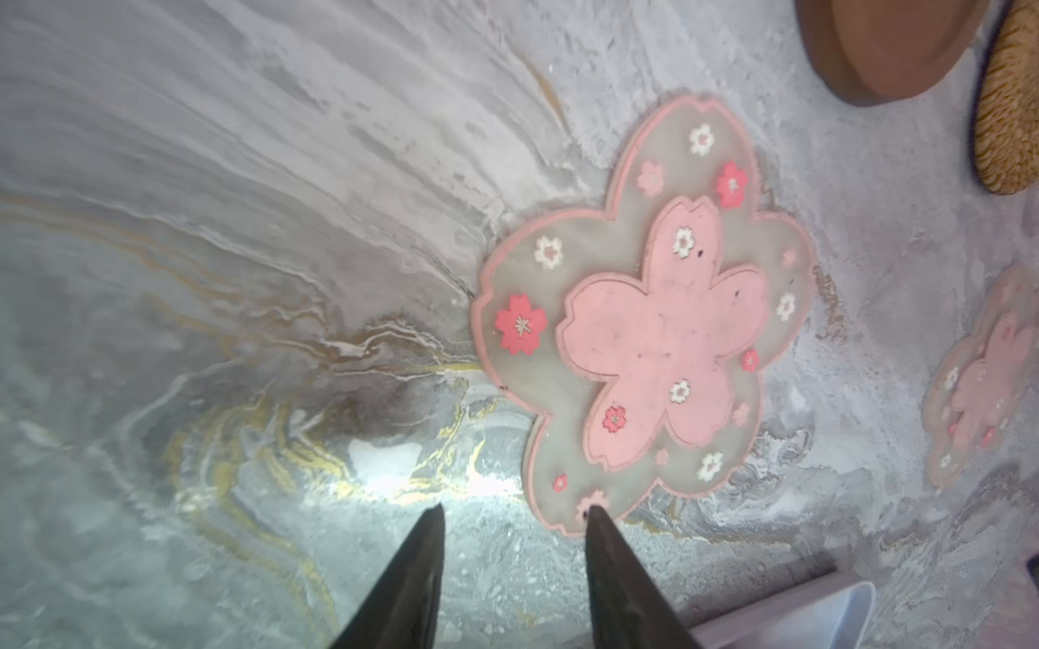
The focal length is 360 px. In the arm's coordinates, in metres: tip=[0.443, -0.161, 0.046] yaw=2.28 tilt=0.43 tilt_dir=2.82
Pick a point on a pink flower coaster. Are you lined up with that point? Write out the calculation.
Pink flower coaster: at (647, 326)
Where the gripper would land: (476, 456)
Offset right in the picture: about 0.067 m
Offset up in the picture: about 0.036 m
Picture right, in the arm's axes = (cos(yaw), sin(yaw)) = (cos(2.28), sin(2.28)) = (-0.651, 0.759)
Picture up, in the arm's axes = (-sin(yaw), cos(yaw)) = (-0.759, -0.651)
Move = offset right * picture right + offset up * picture up = 0.067 * (-0.651, 0.759) + 0.036 * (-0.759, -0.651) = (-0.071, 0.027) m
Target = tip + move = (0.443, -0.161) + (-0.071, 0.027) = (0.372, -0.134) m
Length of the move = sqrt((-0.071)^2 + 0.027^2) = 0.076 m
Lined up (within 0.02 m)? 0.076 >= 0.02, so no
